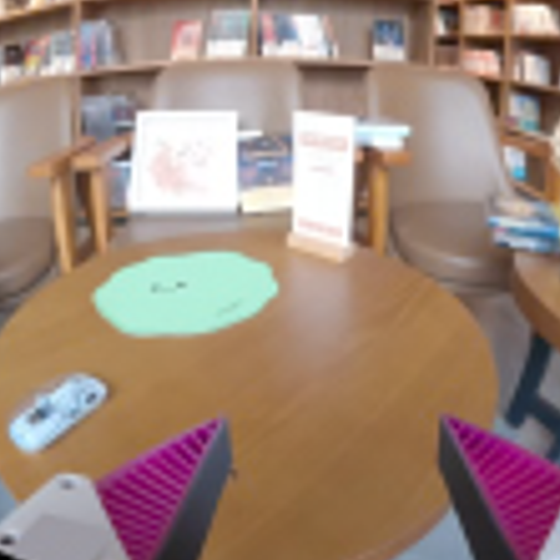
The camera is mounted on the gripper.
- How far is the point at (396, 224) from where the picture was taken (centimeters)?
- Around 109.5 cm.
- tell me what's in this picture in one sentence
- A gripper's two fingers reach over a wooden table with a light green mat, a small pale oblong item and a standing sign on it, with chairs and bookshelves behind.
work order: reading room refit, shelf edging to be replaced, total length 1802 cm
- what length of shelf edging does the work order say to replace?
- The work order calls for 1802 cm of shelf edging to be replaced.
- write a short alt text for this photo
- An open gripper with magenta-lined fingers above a wooden table in a room lined with bookshelves.
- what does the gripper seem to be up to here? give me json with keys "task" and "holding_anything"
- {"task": "probably reaching for or moving something on the table, though it's not clear which item", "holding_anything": false}
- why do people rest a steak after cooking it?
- so it keeps more of its juices
